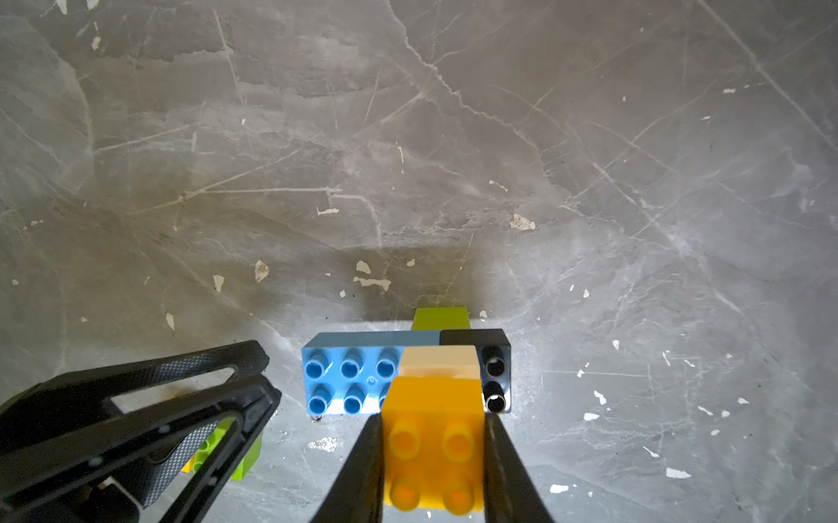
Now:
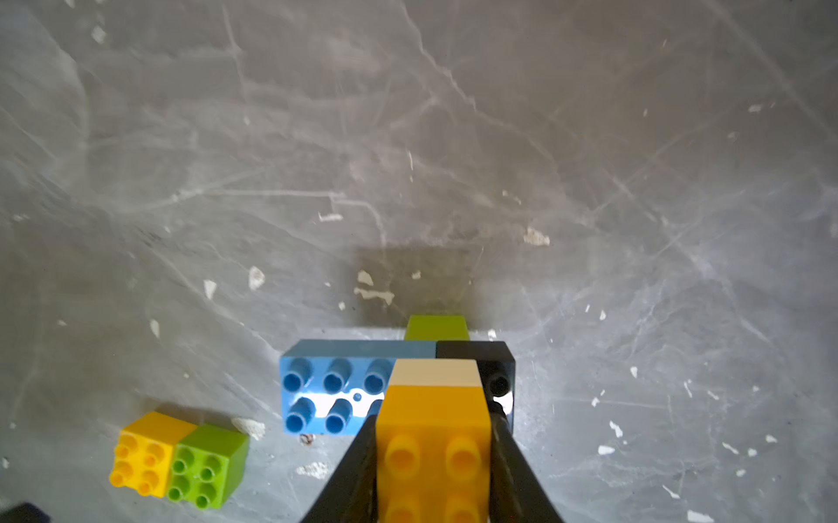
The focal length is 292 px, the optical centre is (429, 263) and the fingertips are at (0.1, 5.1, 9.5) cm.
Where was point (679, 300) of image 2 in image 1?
[657, 276]
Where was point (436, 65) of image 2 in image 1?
[422, 60]
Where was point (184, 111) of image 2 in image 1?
[182, 114]
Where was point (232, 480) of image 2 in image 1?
[251, 455]
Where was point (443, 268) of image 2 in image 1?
[436, 255]
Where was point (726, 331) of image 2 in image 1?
[702, 303]
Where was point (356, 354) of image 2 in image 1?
[368, 343]
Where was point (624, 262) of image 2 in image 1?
[606, 243]
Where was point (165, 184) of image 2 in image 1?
[170, 185]
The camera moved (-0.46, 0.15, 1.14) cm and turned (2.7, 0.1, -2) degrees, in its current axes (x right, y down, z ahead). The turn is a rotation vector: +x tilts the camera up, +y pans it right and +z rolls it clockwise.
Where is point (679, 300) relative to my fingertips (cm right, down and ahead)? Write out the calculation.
In image 1: (657, 276)
Lens distortion: small
Without the rotation = (657, 276) rotated by (-2.7, -0.1, 2) degrees = (656, 298)
Disparity in x = 656 - 679 = -23 px
Pixels from centre = 656 - 429 = 227 px
Depth = (focal length · move right - pixels from centre · move ahead) / disparity = (292 · (-0.46) - 227 · 1.14) / (-23) = (-134.32 - 258.78) / (-23) = -393.1 / (-23) = 17.1 cm
Right of the camera ≈ 14.6 cm
Down from the camera ≈ 2.0 cm
Offset = (right, down, depth) - fingertips = (14.6, 2.0, 17.1) - (0.1, 5.1, 9.5) = (14.5, -3.1, 7.6) cm
Between the fingers? no
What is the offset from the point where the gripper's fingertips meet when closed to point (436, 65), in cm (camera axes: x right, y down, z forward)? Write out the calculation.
In image 1: (422, 60)
Lens distortion: small
Without the rotation = (422, 60) rotated by (-2.7, -0.1, 2) degrees = (428, 80)
Disparity in y = 80 - 65 = 15 px
Pixels from centre = 80 - 263 = -183 px
Depth = (focal length · move down - pixels from centre · move ahead) / disparity = (292 · 0.15 - (-183) · 1.14) / 15 = (43.8 - (-208.62)) / 15 = 252.42 / 15 = 16.8 cm
Right of the camera ≈ 0.4 cm
Down from the camera ≈ -10.6 cm
Offset = (right, down, depth) - fingertips = (0.4, -10.6, 16.8) - (0.1, 5.1, 9.5) = (0.3, -15.7, 7.3) cm
Between the fingers? no
